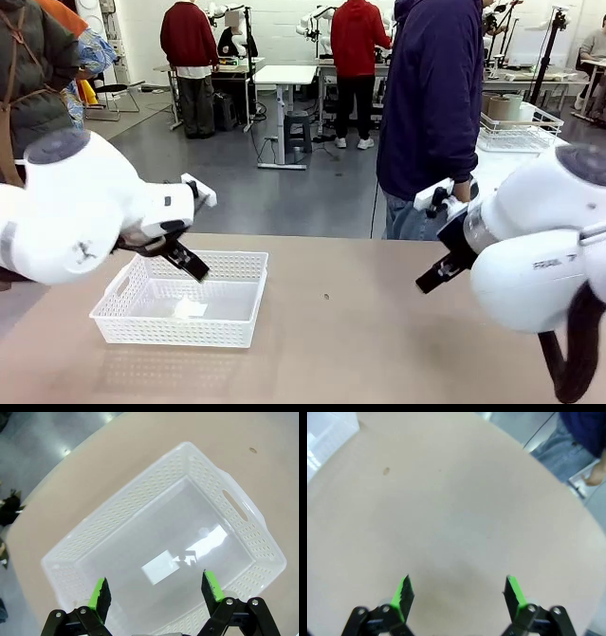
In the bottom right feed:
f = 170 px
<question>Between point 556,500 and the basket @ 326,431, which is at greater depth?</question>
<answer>point 556,500</answer>
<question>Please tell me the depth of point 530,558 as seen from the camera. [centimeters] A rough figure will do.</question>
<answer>29cm</answer>
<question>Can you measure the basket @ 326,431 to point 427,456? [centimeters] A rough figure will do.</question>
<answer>22cm</answer>
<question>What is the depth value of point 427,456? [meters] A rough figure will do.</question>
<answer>0.29m</answer>
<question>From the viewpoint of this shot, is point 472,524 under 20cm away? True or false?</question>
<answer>false</answer>
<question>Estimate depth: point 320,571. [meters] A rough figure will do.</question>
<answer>0.22m</answer>
